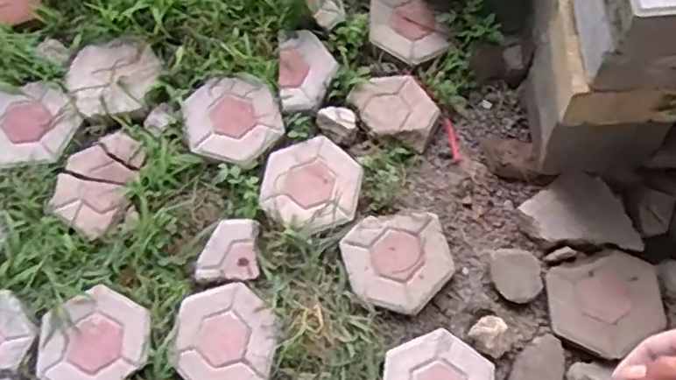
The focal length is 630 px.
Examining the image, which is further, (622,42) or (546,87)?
(546,87)

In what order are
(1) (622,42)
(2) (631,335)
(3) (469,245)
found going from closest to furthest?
1. (1) (622,42)
2. (2) (631,335)
3. (3) (469,245)

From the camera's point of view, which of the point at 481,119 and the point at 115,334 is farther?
the point at 481,119

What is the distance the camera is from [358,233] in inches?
48.36

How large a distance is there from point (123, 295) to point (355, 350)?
1.510 ft

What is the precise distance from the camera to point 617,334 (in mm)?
1121

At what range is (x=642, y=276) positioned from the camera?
1.174 m

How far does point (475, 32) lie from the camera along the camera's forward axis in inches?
52.53

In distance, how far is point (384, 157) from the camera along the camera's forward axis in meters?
1.300

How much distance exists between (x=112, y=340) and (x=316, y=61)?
706mm

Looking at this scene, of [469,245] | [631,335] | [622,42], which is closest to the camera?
[622,42]

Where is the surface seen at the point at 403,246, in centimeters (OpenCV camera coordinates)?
(12.5, 10.8, 120.2)

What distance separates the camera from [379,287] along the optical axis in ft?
3.876

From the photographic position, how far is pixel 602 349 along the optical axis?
1128 mm

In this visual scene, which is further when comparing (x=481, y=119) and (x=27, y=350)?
(x=481, y=119)

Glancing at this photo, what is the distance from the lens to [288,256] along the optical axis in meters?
1.239

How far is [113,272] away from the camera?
1.227 metres

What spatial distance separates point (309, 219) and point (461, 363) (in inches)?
15.40

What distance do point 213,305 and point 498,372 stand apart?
0.548m

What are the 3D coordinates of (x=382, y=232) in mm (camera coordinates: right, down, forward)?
(86, 83, 1220)

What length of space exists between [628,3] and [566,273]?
0.548 meters

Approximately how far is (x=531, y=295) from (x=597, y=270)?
5.19 inches

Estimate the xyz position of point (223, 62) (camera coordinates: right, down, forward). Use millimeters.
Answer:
(-245, -273, 1342)
